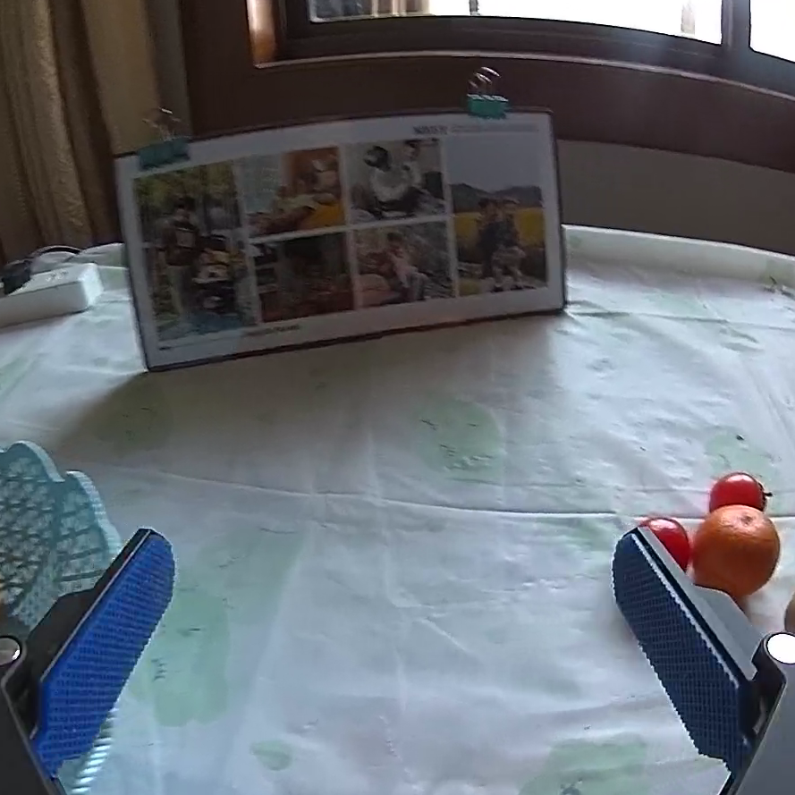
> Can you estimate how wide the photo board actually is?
0.140 m
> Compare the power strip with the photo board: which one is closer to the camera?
the photo board
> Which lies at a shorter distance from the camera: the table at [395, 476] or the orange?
the orange
